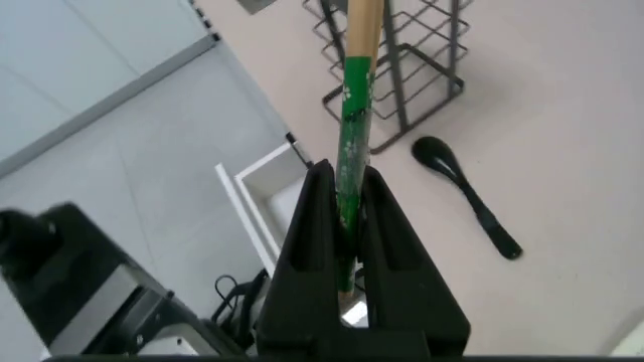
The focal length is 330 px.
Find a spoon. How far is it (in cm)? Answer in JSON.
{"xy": [468, 191], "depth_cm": 34.7}
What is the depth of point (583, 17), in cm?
43.5
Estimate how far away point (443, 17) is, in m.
0.474
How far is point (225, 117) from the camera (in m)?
1.476
